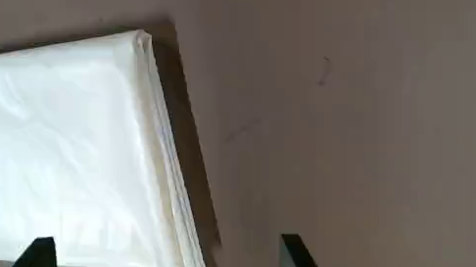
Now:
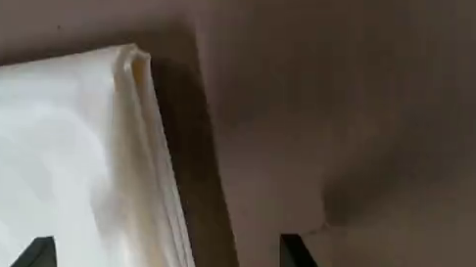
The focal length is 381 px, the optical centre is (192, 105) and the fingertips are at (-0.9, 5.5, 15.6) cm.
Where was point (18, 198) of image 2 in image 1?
[76, 122]
